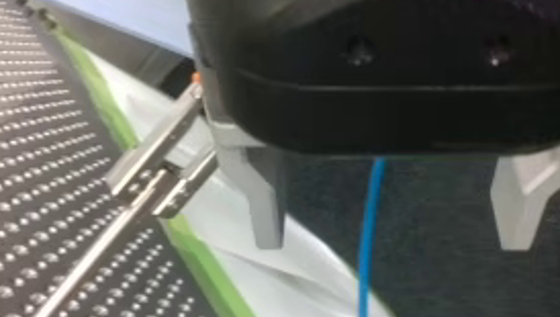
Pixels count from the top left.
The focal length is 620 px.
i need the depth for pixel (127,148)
Somewhere near 25.4 inches.
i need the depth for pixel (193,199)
Somewhere near 26.5 inches.
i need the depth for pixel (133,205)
Somewhere near 10.0 inches.
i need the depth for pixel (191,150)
Somewhere near 33.7 inches.
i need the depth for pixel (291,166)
Somewhere near 37.9 inches.
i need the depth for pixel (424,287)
Somewhere near 33.2 inches.
